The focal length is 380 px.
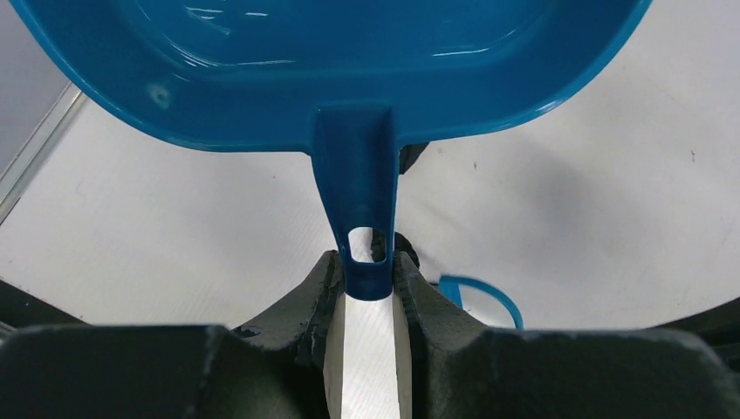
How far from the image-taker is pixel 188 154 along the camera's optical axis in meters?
0.302

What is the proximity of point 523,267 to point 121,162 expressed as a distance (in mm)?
349

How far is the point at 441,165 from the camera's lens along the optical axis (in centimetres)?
33.4

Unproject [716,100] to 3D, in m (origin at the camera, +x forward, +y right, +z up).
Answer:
(0.382, 0.348, 0.115)

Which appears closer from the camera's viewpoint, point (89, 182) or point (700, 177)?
point (89, 182)

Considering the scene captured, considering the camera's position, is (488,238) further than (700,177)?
No

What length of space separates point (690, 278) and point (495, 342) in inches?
17.80

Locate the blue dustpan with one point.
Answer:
[349, 71]

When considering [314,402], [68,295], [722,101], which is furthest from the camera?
[722,101]

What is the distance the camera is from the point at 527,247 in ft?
1.132

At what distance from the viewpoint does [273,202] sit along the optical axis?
311mm

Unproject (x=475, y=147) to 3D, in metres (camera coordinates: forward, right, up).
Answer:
(0.340, 0.089, 0.060)

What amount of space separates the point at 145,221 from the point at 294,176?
0.121 metres

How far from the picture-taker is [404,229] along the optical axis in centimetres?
32.7

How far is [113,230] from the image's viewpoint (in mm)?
292

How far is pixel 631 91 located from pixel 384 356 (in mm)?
345

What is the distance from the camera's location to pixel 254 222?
30.9 centimetres

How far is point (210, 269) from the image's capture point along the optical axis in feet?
0.991
